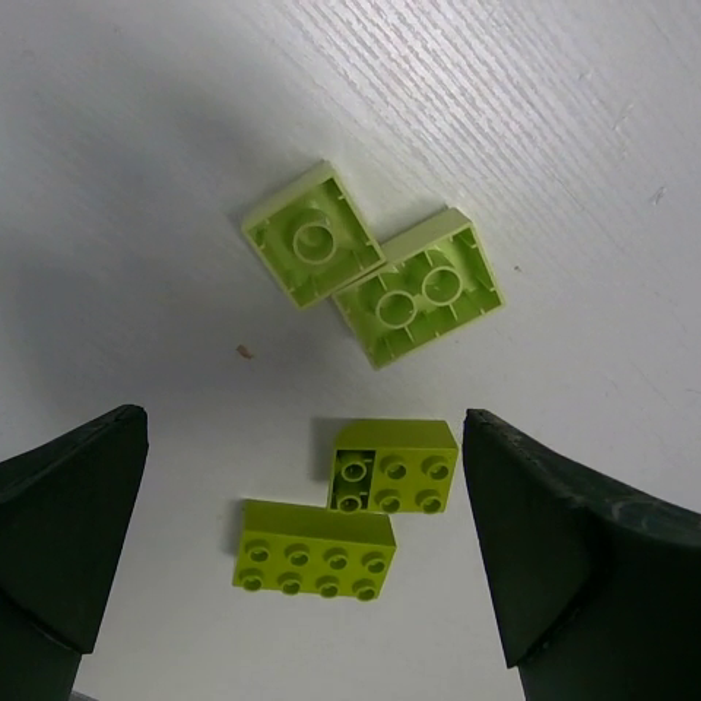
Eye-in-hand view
Input: To push the lime green lego located at (x=298, y=548) away from the green brick located at (x=435, y=285), should I put my hand on the left or right side of the lime green lego located at (x=298, y=548), as seen from the camera?
A) right
B) left
Output: A)
Input: If someone pokes the right side of the green brick located at (x=435, y=285) from the camera's perspective, does it slide farther or closer with respect to the lime green lego located at (x=298, y=548)?
A) closer
B) farther
Output: A)
